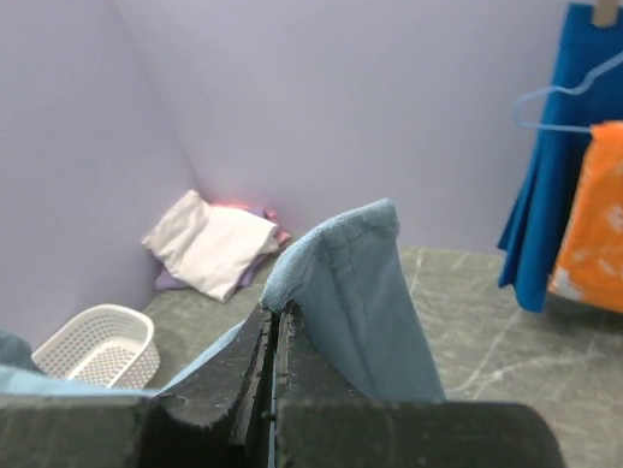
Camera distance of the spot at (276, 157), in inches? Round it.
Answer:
41
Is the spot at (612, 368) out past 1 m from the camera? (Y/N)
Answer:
N
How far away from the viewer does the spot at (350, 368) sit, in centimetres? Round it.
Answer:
14
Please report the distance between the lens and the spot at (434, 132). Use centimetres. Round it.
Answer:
82
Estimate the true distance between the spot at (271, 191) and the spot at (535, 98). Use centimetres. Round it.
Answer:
59
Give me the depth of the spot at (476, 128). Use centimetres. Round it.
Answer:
78
